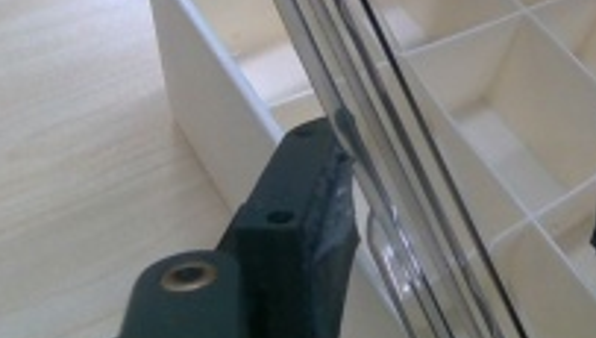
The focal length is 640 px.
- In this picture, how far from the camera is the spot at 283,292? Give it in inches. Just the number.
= 2.9
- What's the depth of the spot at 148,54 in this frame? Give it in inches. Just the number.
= 9.8
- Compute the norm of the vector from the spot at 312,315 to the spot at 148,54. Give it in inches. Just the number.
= 7.5
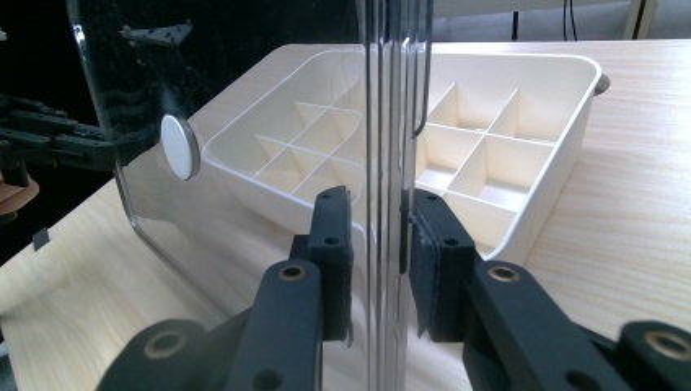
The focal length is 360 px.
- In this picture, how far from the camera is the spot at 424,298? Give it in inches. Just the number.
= 3.2
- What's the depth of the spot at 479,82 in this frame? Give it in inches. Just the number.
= 12.2
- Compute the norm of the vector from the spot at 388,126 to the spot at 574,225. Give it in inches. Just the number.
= 9.0
